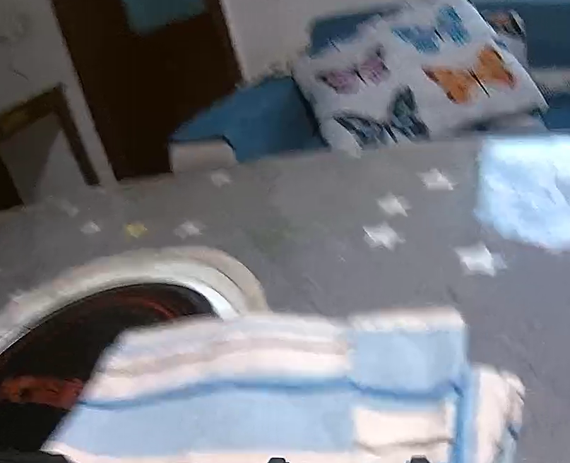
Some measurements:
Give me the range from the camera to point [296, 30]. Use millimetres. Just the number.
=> 1927
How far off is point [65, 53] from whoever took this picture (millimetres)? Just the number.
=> 2304
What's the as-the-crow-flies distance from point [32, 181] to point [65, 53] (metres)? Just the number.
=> 0.820
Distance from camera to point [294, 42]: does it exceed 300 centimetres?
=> no
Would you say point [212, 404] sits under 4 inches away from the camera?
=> no
